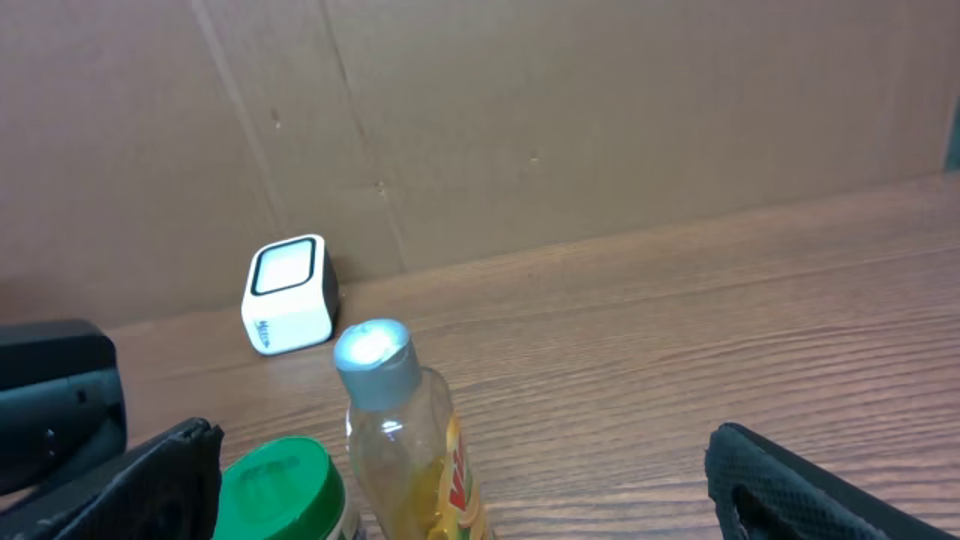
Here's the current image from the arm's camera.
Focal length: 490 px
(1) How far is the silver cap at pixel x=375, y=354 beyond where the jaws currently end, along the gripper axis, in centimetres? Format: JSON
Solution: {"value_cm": 8.1}
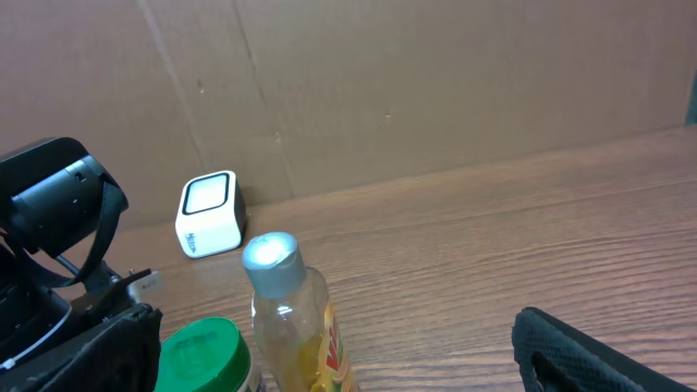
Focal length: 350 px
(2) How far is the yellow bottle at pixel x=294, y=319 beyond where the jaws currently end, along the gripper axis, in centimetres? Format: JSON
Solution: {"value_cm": 7.5}
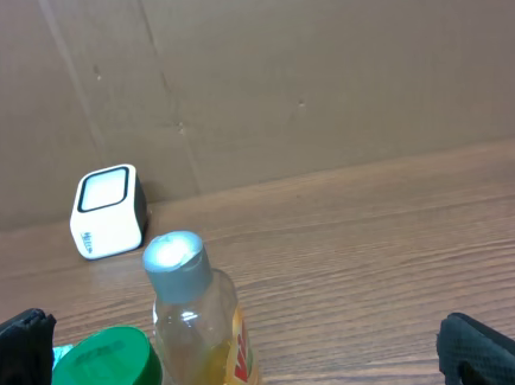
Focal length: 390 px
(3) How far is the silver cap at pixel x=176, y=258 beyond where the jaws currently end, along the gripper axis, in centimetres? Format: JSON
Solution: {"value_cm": 8.1}
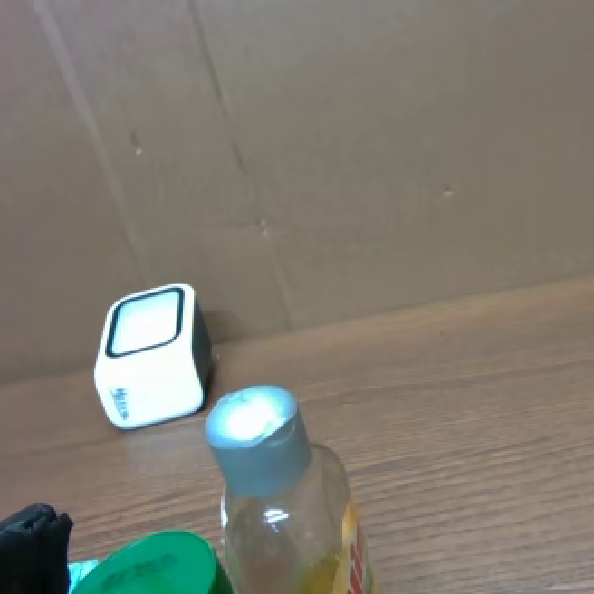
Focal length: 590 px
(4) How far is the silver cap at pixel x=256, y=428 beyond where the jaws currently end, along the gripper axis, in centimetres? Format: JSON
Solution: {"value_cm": 8.2}
